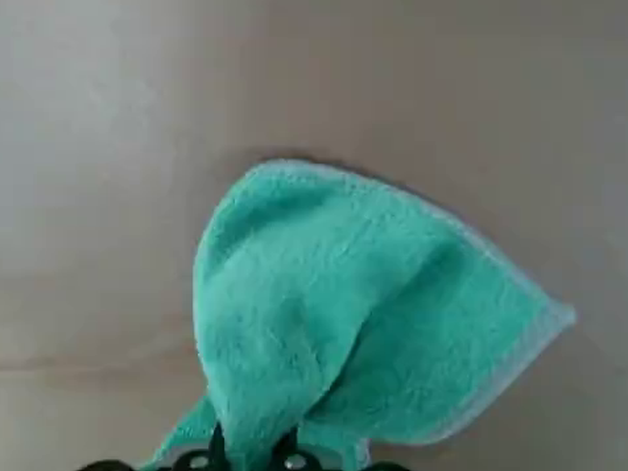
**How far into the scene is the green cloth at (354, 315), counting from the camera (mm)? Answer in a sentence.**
The range from the camera to the green cloth at (354, 315) is 150 mm.

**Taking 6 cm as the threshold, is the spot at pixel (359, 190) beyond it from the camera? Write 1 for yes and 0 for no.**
1

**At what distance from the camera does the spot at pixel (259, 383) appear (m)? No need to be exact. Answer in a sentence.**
The z-distance from the camera to the spot at pixel (259, 383) is 0.13 m.

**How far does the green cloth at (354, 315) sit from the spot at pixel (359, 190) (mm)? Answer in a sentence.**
The segment joining the spot at pixel (359, 190) and the green cloth at (354, 315) has a length of 36 mm.

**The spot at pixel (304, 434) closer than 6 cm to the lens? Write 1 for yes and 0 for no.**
0

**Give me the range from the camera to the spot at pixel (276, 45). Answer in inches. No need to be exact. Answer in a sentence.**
The estimated depth of the spot at pixel (276, 45) from the camera is 5 in.

